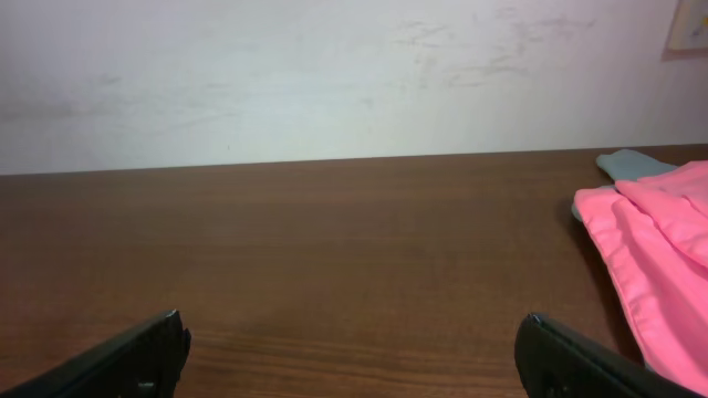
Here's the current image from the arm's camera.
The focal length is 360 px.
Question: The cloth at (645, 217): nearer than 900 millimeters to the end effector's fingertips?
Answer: yes

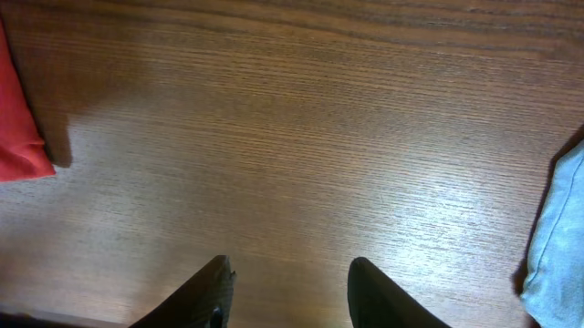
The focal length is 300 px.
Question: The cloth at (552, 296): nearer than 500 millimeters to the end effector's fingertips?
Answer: yes

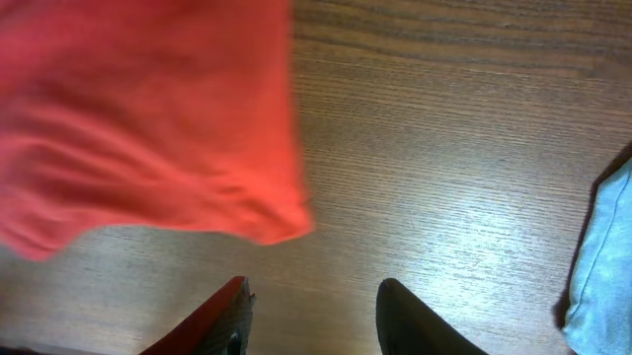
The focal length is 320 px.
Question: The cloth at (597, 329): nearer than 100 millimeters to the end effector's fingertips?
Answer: no

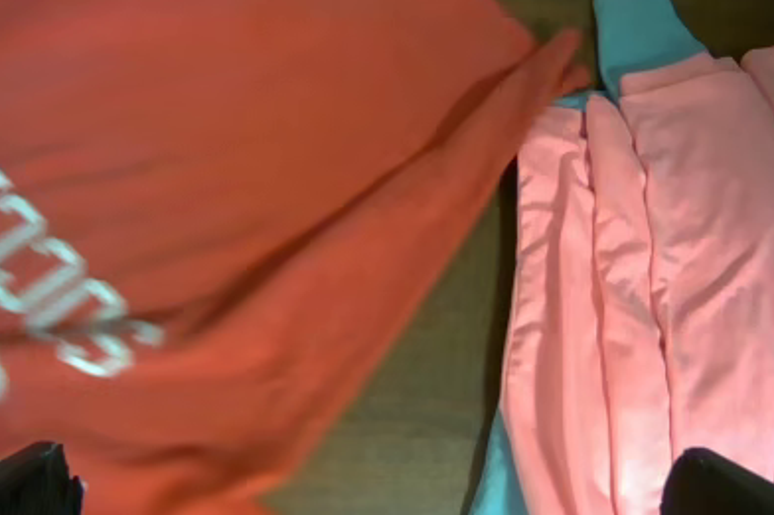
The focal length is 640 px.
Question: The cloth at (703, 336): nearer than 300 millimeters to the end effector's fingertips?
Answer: no

